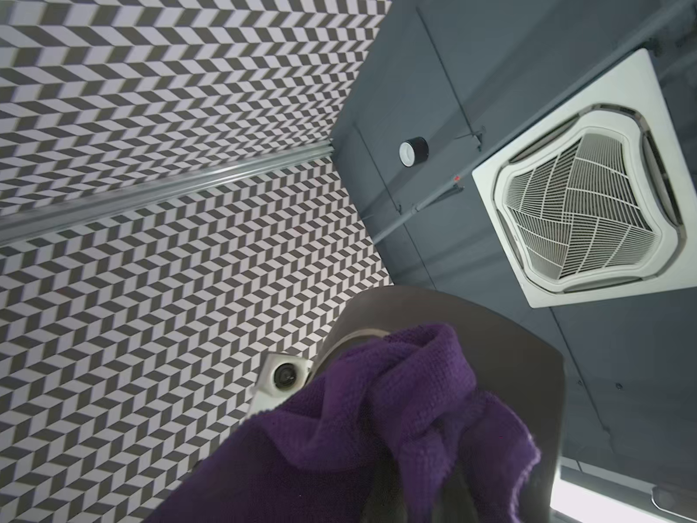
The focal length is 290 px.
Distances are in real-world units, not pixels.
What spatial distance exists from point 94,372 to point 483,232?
1.841m

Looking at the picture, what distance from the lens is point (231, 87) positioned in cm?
51.5

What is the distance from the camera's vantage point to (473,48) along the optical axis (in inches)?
58.97

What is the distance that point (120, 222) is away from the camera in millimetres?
670

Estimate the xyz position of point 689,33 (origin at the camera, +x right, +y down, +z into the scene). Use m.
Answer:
(1.174, -0.742, 0.877)

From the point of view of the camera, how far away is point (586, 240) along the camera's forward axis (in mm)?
1115

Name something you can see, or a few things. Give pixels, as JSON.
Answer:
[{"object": "purple terry cloth", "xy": [386, 408]}]

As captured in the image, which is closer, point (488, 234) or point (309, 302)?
point (309, 302)

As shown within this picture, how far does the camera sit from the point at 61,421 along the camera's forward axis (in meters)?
0.598

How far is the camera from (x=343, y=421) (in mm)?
81

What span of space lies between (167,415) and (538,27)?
1.890 metres

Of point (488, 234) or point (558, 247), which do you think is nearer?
point (558, 247)

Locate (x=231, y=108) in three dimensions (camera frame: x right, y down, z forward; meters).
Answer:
(-0.203, -0.254, 0.562)

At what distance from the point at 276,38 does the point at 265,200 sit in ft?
1.182

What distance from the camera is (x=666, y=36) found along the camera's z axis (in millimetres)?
924

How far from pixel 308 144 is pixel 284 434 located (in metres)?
0.786

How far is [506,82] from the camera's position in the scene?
4.736ft

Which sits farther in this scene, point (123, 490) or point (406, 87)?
point (406, 87)
